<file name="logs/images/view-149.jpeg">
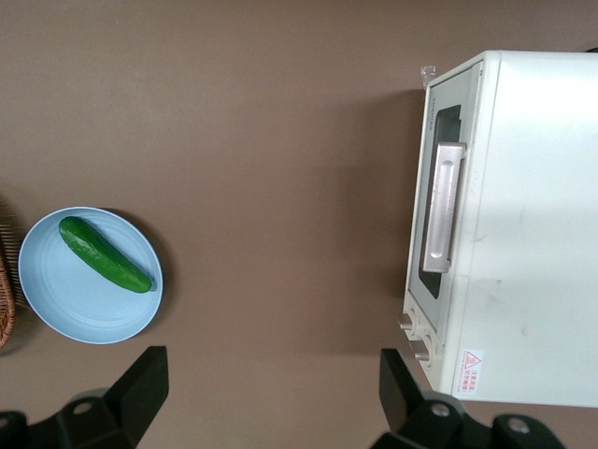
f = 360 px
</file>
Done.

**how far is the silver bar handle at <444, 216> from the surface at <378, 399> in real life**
about 0.41 meters

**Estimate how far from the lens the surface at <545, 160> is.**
about 0.33 meters

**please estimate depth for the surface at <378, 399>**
about 0.63 meters

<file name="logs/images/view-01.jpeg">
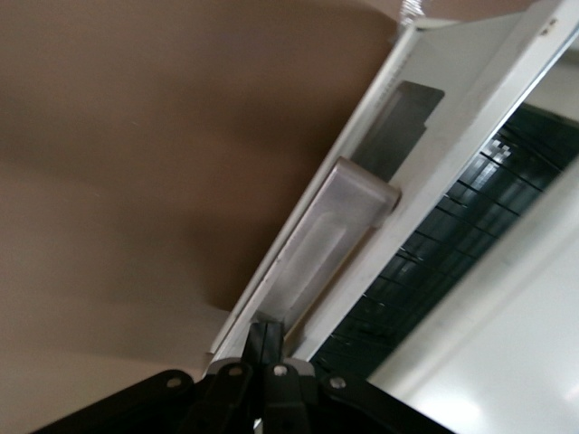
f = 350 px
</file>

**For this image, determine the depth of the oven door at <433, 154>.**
about 0.13 meters

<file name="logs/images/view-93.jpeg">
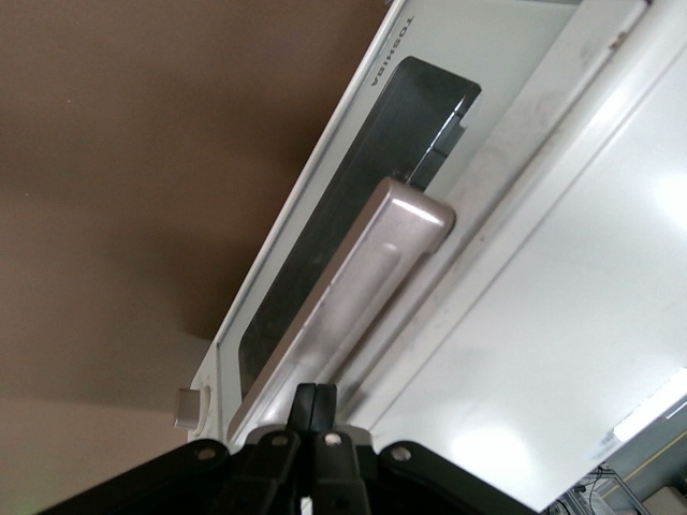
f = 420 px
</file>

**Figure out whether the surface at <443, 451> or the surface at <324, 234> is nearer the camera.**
the surface at <443, 451>

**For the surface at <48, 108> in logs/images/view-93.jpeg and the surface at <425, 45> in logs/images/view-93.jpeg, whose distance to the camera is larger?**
the surface at <48, 108> in logs/images/view-93.jpeg

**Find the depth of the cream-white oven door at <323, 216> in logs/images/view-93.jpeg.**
about 0.25 meters

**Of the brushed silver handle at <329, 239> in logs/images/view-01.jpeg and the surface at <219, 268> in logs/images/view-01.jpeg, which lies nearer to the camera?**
the brushed silver handle at <329, 239> in logs/images/view-01.jpeg

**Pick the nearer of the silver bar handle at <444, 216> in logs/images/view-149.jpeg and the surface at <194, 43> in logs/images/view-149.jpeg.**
the silver bar handle at <444, 216> in logs/images/view-149.jpeg

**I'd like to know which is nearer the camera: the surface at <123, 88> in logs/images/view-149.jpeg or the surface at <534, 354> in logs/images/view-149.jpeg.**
the surface at <534, 354> in logs/images/view-149.jpeg

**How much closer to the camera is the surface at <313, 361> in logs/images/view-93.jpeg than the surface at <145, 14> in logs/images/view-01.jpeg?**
0.07 meters

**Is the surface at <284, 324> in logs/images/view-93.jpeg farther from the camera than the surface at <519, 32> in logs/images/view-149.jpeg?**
nope

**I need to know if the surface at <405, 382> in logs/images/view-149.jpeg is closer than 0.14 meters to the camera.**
yep

